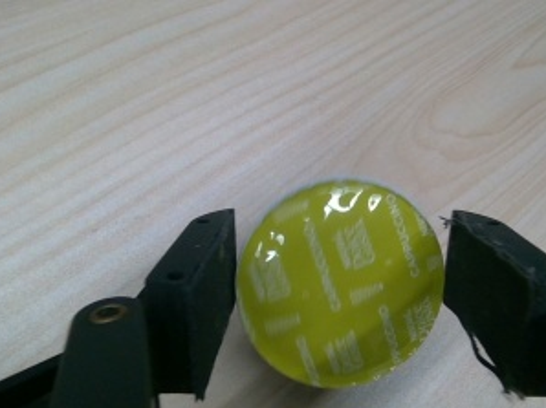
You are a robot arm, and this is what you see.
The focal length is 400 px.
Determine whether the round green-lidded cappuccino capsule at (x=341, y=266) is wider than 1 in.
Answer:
Yes.
